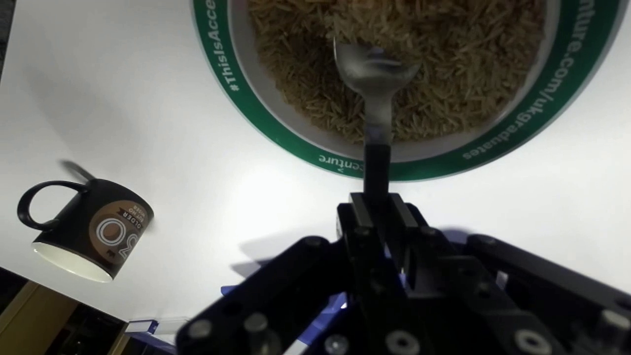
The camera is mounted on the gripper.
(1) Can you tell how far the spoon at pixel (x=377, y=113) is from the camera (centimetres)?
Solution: 15.4 cm
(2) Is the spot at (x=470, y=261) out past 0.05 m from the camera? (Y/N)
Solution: Y
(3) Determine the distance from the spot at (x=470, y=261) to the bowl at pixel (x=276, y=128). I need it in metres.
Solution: 0.122 m
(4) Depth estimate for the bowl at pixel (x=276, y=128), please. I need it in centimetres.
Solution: 18.9 cm
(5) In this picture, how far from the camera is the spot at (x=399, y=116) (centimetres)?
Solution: 17.2 cm
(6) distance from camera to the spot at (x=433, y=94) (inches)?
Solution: 6.3 in
